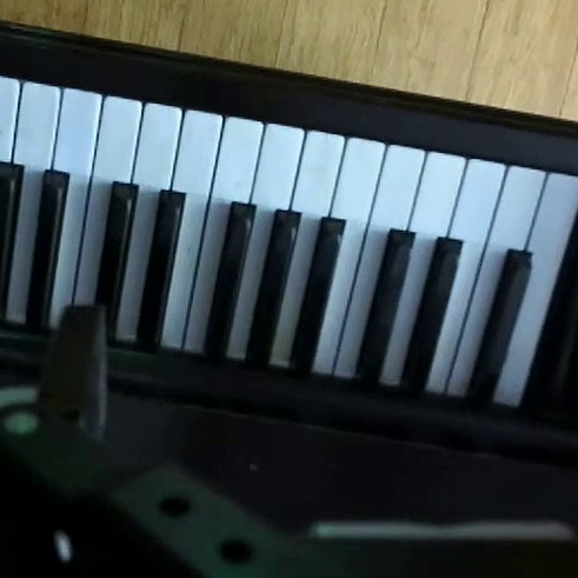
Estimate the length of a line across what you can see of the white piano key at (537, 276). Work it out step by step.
Actual span ≈ 14.2 cm
Opposite edges: (500, 402), (567, 175)
Span in pixels = sqrt((567 - 500)^2 + (402 - 175)^2) = 237 px
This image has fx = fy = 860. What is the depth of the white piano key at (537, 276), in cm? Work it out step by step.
Distance from the camera = focal length * actual span / span in pixels = 860 * 14.2 / 237 = 51.5 cm
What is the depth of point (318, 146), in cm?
49.5
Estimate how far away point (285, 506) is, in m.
0.441
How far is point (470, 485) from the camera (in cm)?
47.2
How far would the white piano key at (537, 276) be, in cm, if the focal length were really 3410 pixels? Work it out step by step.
Distance from the camera = focal length * actual span / span in pixels = 3410 * 14.2 / 237 = 204.3 cm
